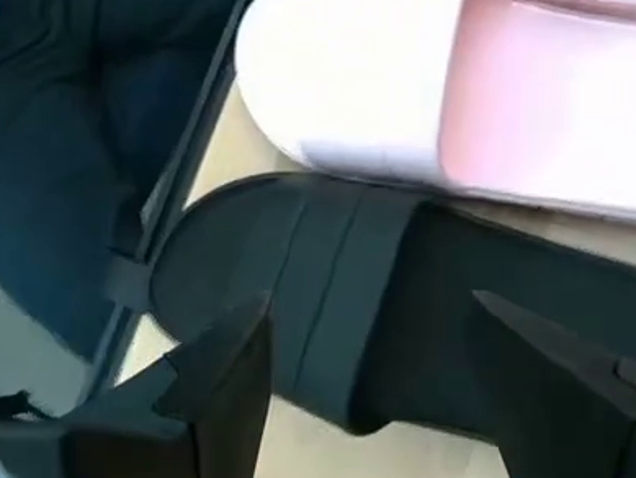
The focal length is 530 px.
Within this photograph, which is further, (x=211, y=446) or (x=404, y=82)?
(x=404, y=82)

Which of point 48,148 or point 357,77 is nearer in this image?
point 357,77

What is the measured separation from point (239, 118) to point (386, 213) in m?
0.127

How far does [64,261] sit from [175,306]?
1.188 ft

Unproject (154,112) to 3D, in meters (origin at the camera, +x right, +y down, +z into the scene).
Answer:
(-0.204, -0.158, 0.659)

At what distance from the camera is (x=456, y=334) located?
8.75 inches

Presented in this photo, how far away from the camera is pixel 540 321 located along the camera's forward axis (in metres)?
0.091

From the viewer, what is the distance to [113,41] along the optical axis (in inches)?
25.88

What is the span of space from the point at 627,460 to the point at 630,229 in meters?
0.194

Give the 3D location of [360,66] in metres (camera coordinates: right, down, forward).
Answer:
(0.018, -0.075, 0.230)

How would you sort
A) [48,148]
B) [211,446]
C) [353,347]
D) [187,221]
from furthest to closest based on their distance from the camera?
[48,148] > [187,221] > [353,347] > [211,446]

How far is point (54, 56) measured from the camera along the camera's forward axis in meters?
0.629

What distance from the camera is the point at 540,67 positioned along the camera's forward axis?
22.7cm

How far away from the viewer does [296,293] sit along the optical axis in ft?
0.719

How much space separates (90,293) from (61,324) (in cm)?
4.9

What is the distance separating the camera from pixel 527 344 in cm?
8.1

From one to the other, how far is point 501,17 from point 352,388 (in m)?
0.171

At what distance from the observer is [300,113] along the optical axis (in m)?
0.250

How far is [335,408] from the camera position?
20.3 cm

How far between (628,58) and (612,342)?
0.117 m

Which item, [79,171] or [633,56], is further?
[79,171]

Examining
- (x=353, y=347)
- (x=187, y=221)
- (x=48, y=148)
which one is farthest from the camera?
(x=48, y=148)

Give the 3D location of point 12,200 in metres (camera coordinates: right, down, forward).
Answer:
(-0.334, -0.042, 0.578)
